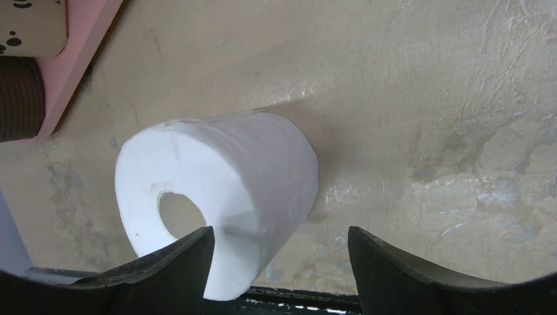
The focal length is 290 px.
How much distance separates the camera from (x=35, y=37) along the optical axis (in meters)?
0.254

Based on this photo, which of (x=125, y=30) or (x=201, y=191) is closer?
(x=201, y=191)

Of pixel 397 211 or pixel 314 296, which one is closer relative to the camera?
pixel 397 211

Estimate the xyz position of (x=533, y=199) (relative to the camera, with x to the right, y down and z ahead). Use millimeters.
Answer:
(159, 25, 179)

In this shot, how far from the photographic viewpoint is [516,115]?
172 mm

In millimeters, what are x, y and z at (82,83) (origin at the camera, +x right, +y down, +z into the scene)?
(-236, -91, 331)

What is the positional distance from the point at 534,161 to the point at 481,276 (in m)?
0.089

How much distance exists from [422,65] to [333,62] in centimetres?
6.0

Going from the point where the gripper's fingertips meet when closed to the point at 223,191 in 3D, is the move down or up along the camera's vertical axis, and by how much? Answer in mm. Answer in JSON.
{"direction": "up", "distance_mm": 20}

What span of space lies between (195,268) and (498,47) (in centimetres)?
20.3

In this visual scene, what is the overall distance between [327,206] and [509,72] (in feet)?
0.499

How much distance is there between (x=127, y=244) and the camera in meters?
0.377

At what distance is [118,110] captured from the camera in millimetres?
317

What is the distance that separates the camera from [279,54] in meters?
0.223

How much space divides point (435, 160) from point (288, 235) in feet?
0.374

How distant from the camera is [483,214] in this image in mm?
193

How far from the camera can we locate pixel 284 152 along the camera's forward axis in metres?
0.190

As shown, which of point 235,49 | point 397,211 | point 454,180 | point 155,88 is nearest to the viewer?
point 454,180

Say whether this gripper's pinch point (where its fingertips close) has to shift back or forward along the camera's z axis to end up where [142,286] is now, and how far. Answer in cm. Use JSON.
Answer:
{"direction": "back", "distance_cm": 7.6}

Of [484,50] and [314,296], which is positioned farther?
[314,296]

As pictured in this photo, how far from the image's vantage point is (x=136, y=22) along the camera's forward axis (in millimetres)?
274

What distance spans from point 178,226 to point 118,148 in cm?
21.0

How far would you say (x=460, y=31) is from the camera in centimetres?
17.2

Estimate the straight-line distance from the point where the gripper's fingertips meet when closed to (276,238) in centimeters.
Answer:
1.9

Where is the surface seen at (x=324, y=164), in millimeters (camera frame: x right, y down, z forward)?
(33, 3, 232)

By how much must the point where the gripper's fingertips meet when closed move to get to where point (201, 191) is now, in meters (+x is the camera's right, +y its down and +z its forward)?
(-0.042, -0.019, 0.009)

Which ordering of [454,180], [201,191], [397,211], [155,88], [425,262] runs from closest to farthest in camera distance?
[425,262]
[201,191]
[454,180]
[397,211]
[155,88]
